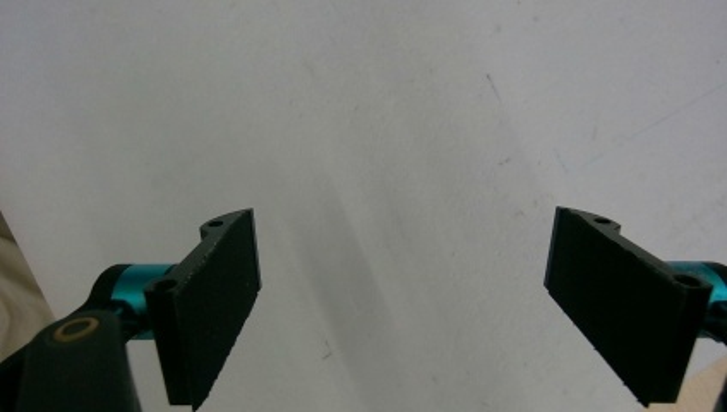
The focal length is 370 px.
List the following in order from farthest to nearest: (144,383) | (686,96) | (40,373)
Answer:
(686,96), (144,383), (40,373)

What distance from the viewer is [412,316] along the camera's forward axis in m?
0.181

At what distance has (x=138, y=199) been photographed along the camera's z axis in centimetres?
17.5

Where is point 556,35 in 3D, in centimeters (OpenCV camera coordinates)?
(10.3, -9.1, 19.8)

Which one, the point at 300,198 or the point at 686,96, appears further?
the point at 686,96

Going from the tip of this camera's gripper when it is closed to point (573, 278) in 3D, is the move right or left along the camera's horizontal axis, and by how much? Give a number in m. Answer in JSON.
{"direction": "right", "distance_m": 0.043}

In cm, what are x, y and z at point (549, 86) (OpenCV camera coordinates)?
(9.8, -6.3, 19.5)

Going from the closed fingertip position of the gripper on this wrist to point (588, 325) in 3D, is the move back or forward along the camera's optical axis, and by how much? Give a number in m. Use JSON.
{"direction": "back", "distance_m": 0.026}

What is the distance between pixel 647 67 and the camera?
0.659ft

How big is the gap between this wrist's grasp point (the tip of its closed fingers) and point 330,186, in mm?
76

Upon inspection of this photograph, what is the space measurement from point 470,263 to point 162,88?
0.173m

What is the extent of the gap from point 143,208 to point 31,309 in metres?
0.065

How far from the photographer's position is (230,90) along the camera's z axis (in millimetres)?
182

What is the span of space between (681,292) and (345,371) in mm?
145

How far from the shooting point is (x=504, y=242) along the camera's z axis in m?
0.187

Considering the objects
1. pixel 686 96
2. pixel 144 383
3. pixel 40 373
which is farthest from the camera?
pixel 686 96

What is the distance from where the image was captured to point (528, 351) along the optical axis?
0.605 ft

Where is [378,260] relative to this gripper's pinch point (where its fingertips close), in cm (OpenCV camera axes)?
(-0.2, 2.0, 6.9)

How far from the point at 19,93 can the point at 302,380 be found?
0.621ft

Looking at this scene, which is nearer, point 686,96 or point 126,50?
point 126,50

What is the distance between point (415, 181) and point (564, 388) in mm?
128

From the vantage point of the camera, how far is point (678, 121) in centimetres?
20.0

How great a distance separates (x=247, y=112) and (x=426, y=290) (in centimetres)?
12.3

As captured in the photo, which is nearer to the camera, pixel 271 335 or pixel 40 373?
pixel 40 373

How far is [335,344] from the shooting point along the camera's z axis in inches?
6.97

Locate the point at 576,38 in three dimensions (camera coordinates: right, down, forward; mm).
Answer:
(115, -90, 199)

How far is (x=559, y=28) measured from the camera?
19.8 cm
